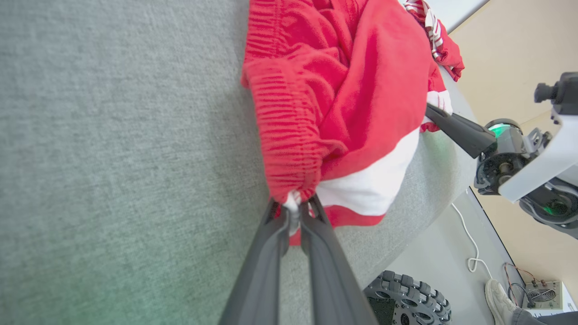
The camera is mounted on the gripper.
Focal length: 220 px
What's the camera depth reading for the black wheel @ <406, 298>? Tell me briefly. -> Approximately 38.3 centimetres.
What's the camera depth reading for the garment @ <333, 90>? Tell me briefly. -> Approximately 12.1 centimetres.
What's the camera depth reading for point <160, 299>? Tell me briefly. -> Approximately 8.1 centimetres.
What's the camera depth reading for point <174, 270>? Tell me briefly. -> Approximately 8.5 centimetres.
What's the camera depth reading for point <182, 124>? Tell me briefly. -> Approximately 9.6 centimetres.
